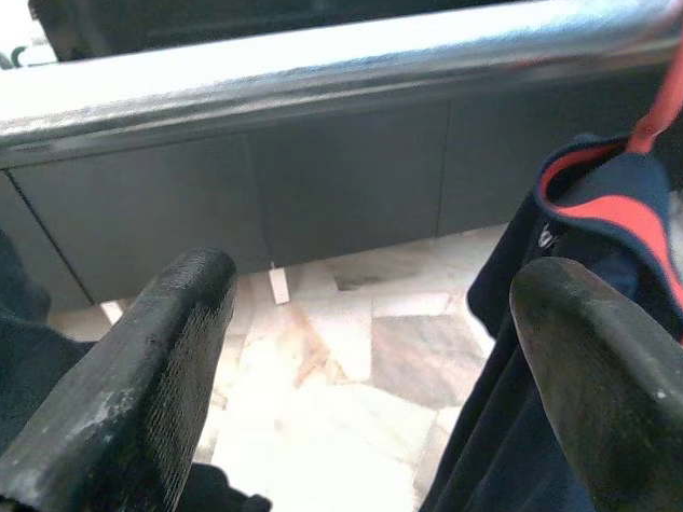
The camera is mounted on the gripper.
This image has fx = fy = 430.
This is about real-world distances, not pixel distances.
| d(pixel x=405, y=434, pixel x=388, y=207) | 17 inches |
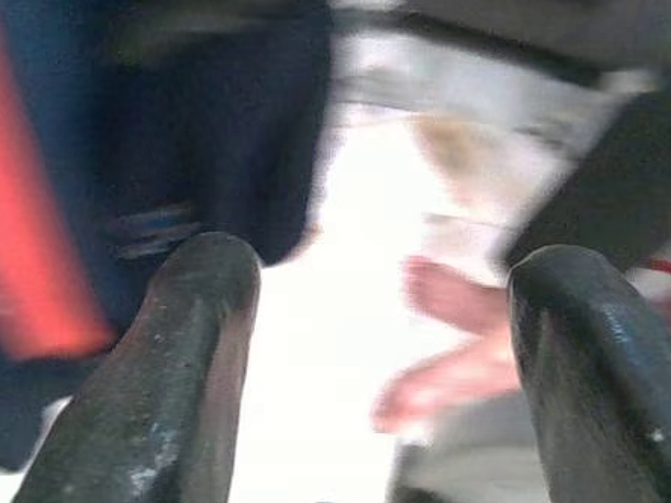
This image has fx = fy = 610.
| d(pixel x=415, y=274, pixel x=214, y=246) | 30 inches |
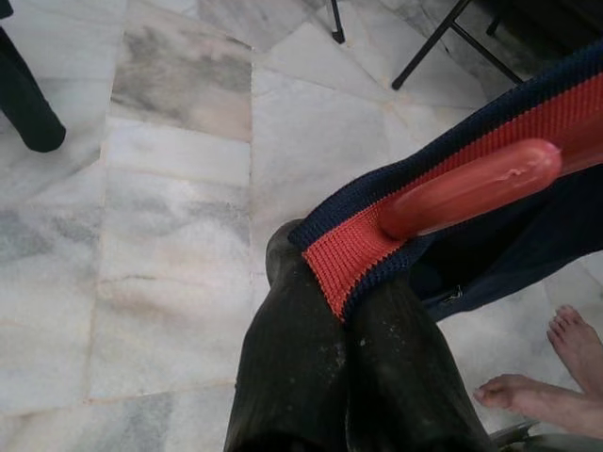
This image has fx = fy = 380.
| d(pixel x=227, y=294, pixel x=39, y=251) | 13 inches |
